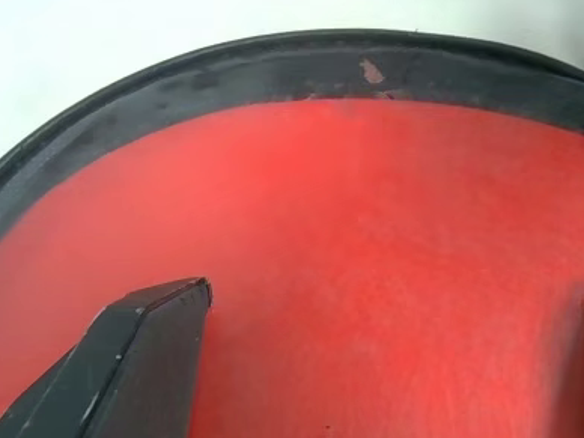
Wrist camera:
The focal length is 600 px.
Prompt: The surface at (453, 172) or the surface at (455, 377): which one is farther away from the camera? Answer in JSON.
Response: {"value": "surface at (453, 172)"}

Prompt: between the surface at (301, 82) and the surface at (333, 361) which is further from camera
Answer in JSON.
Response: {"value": "surface at (301, 82)"}

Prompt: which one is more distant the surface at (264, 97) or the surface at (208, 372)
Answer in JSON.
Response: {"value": "surface at (264, 97)"}

